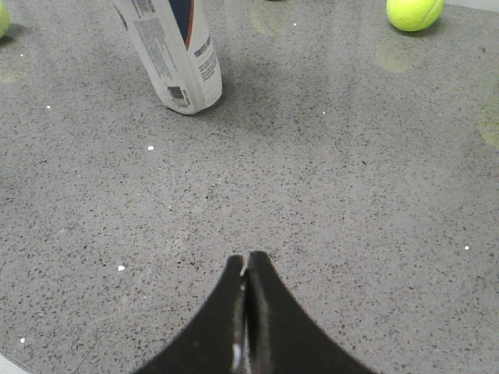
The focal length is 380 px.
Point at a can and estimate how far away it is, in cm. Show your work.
Location: (175, 54)
Opposite edges: (142, 62), (208, 31)
Size in the image = √((208 - 142)² + (62 - 31)²) = 73 px
Actual size ≈ 7.3 cm
Depth = focal length · actual size / size in the image = 380 · 7.3 / 73 = 38.0 cm
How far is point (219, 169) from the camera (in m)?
0.369
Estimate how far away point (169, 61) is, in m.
0.367
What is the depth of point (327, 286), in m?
0.288
